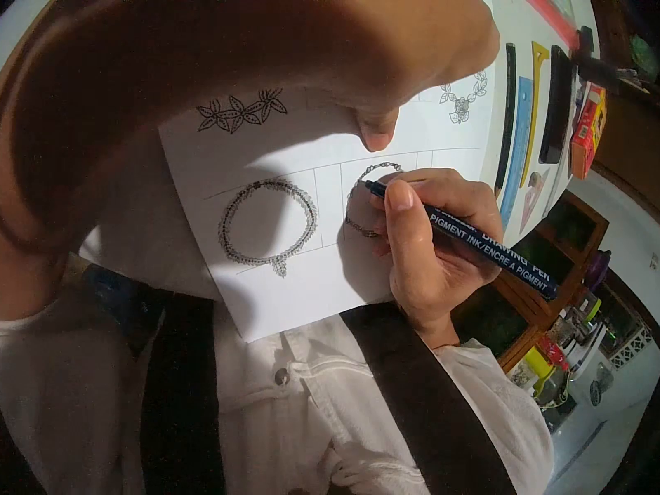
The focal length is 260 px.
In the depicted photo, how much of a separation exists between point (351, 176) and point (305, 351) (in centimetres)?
14.1

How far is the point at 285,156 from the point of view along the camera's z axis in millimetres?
124

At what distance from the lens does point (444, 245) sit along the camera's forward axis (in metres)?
0.138

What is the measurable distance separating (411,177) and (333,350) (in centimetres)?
15.6

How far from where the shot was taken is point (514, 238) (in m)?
0.313

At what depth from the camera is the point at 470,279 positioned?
5.18 inches

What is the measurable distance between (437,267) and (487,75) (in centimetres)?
15.2

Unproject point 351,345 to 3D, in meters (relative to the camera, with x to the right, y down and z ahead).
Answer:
(0.020, 0.087, 0.214)

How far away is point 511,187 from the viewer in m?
0.229

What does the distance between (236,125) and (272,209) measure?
2.06 inches

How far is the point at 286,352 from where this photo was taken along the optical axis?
0.689 feet

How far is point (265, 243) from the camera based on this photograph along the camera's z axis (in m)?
0.151

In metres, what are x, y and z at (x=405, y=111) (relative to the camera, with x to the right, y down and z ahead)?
(0.047, -0.083, 0.135)

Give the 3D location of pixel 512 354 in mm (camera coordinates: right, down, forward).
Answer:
(587, 341, 602)

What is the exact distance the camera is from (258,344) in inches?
7.78

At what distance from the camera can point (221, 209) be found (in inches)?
4.90
